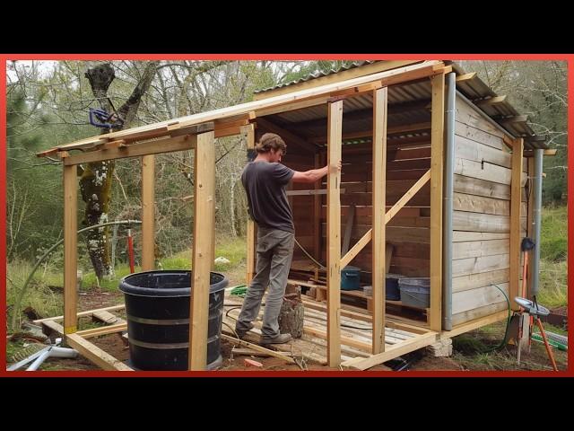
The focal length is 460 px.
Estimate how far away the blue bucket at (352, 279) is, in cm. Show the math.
Endpoints: (350, 265), (350, 290)
Actual size ≈ 31.8 cm
Apparent size = 290 - 265 = 25 px
Distance from the camera = focal length · actual size / apparent size = 460 · 31.8 / 25 = 585.1 cm
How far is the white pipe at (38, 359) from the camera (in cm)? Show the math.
Endpoints: (50, 346), (30, 371)
Actual size ≈ 26.9 cm
Apparent size = √((50 - 30)² + (371 - 346)²) = 32 px
Distance from the camera = focal length · actual size / apparent size = 460 · 26.9 / 32 = 386.7 cm
